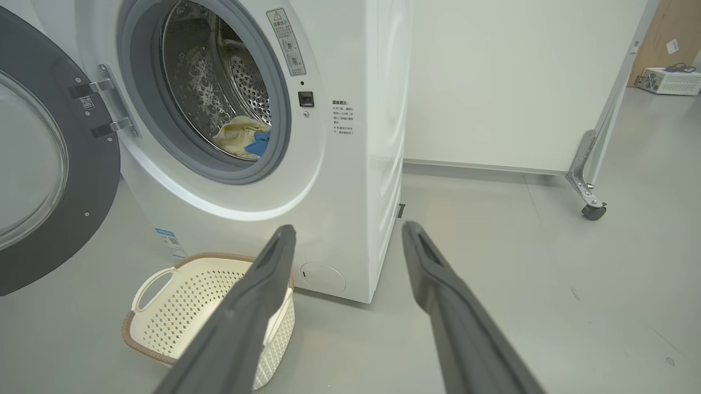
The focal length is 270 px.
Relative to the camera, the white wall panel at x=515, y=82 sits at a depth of 86.1 cm.
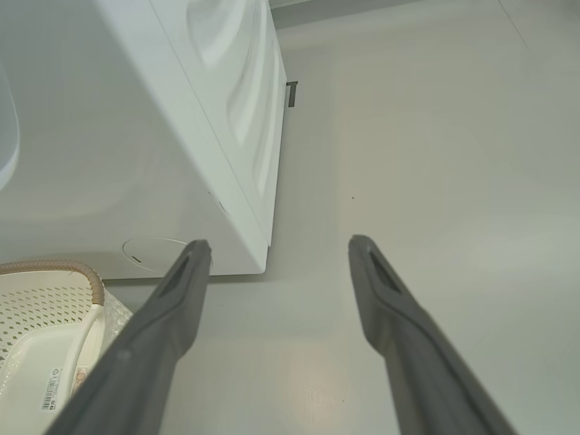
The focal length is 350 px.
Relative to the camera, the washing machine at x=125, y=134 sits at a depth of 25.7 cm.
